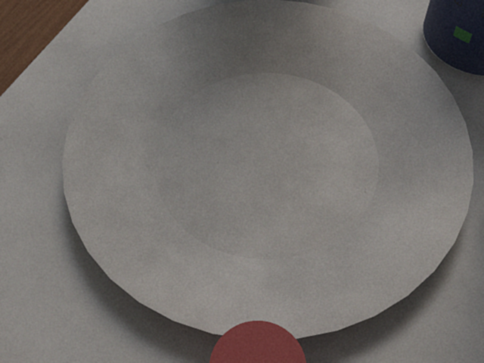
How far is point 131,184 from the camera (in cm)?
33.7

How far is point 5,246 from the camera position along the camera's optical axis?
329 millimetres

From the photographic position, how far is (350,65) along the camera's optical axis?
0.373 metres

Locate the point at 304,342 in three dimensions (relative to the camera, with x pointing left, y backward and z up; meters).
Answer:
(-0.028, -0.300, -0.072)

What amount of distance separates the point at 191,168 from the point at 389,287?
117 mm

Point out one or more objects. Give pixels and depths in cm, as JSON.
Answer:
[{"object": "plate", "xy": [268, 168], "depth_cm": 34.5}]

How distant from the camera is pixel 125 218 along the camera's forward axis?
1.058 feet

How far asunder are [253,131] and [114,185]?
3.13 inches

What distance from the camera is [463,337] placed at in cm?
30.0

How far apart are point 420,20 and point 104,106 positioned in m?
0.197

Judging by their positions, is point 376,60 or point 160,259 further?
point 376,60

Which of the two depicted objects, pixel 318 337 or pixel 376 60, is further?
pixel 376 60

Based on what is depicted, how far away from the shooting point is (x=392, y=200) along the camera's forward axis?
1.081ft

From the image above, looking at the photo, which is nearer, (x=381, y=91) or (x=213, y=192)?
(x=213, y=192)

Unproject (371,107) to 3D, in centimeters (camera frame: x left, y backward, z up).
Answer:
(-7.0, -36.2, 4.0)

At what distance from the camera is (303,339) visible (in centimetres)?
30.1

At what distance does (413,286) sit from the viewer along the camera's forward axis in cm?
29.4

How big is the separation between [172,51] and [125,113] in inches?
1.89
